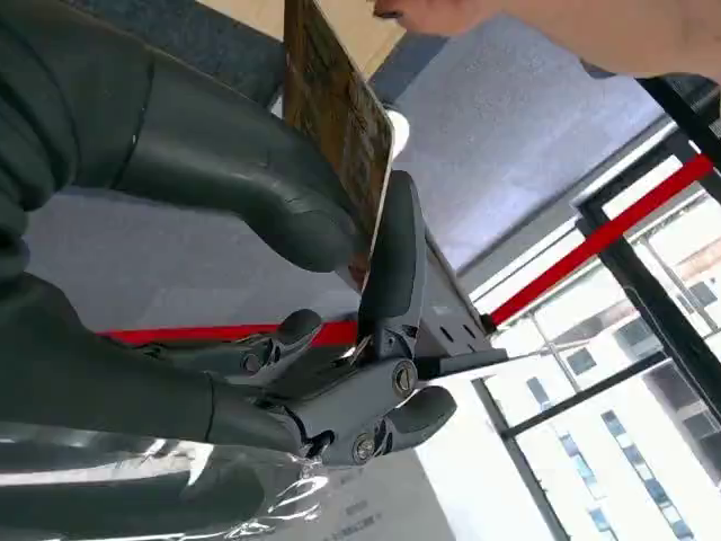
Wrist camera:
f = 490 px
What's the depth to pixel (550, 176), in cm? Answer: 299.2
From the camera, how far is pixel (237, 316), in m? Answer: 2.823
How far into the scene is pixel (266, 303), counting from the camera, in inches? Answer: 112.4
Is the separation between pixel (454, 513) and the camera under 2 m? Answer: No
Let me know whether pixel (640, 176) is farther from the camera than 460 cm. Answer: No
